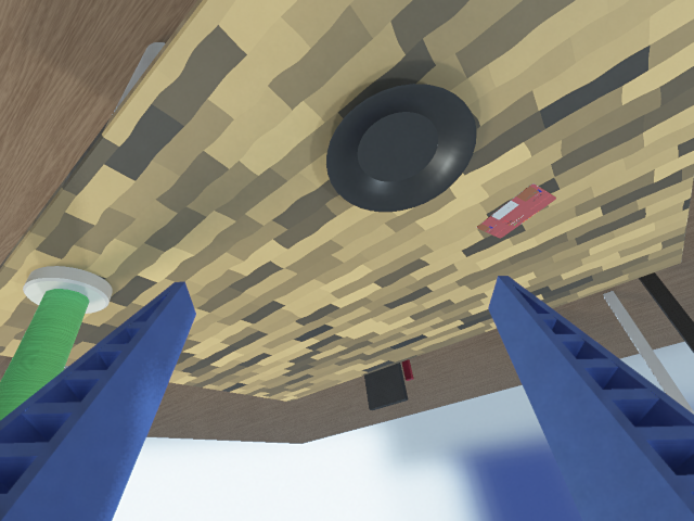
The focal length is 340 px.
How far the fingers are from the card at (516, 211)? 0.401 m
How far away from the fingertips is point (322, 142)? 0.248 m
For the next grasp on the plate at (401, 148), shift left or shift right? Right
